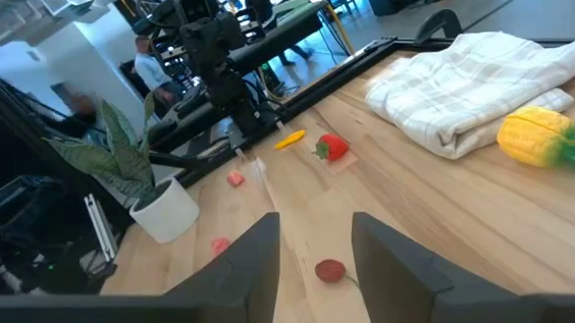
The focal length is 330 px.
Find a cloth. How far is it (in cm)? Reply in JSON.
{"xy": [449, 96], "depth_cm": 41.0}
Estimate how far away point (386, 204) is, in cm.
35.2
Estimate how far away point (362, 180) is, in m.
0.41
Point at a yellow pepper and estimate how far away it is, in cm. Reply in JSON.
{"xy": [539, 139], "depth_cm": 26.4}
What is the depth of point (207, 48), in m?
0.51
